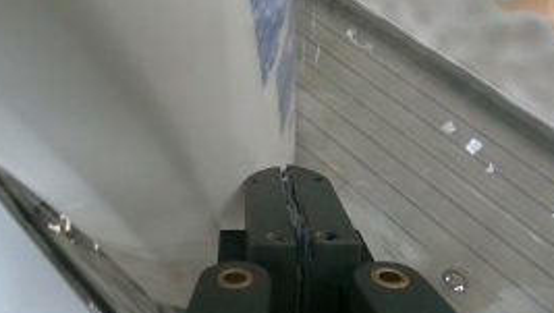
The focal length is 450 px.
Q: quick check: the spot at (372, 40) or the spot at (409, 282) closer to cam?
A: The spot at (409, 282).
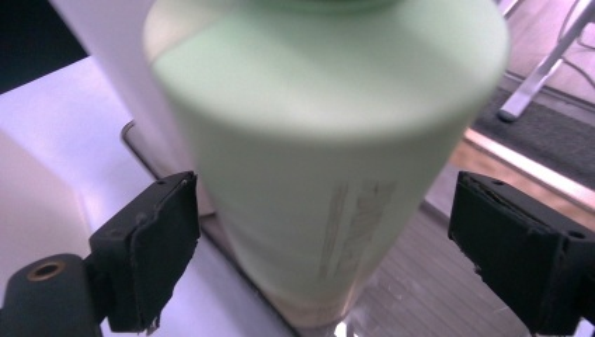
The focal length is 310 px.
Q: quick check: the spot at (550, 69) or the spot at (83, 90) closer to cam?
A: The spot at (83, 90).
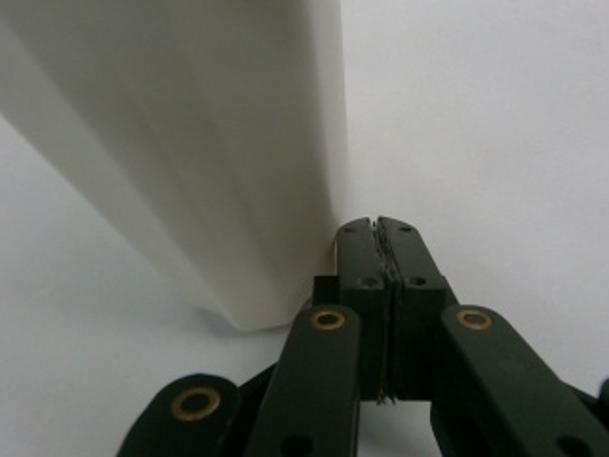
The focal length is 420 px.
Q: quick check: the spot at (160, 437) or the spot at (18, 417) closer to cam?
A: The spot at (160, 437).
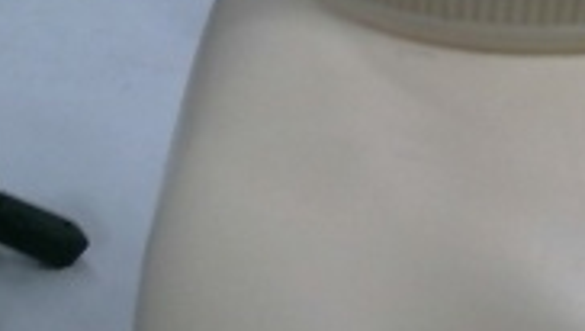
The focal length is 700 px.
Q: quick check: the spot at (81, 242) or the spot at (114, 165) closer to cam?
A: The spot at (81, 242).
